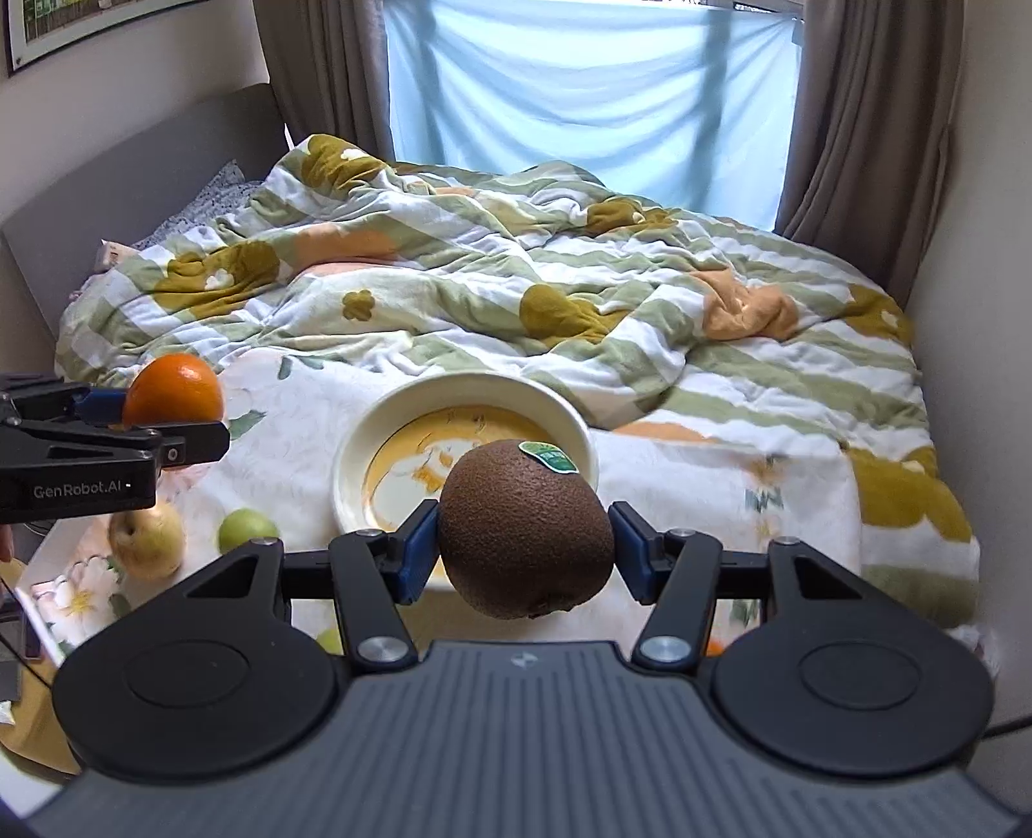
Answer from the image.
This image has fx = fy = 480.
A robot reported the kiwi as the more distant object compared with the green fruit located at column 245, row 525. Was that report accurate? Answer: no
Would the green fruit located at column 245, row 525 need a longer hook than the kiwi to pull it in to the camera? Answer: yes
Moving a pointer leftward across the image, is the green fruit located at column 245, row 525 reached after the kiwi? Answer: yes
To start with the leftmost of the two items in the image, which should the arm pick up, the kiwi or the green fruit located at column 245, row 525? Answer: the green fruit
